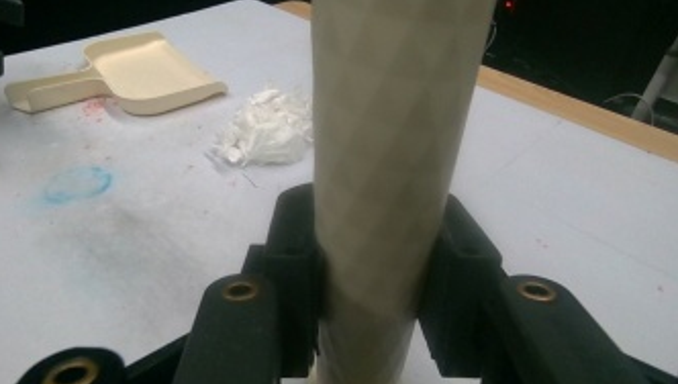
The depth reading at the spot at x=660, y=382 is 0.063 m.
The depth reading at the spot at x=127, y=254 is 0.285 m.
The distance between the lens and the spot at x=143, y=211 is 0.317 m.
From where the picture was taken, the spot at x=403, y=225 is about 0.075 m away.
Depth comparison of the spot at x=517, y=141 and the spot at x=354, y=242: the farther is the spot at x=517, y=141.
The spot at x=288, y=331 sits 0.079 m from the camera.
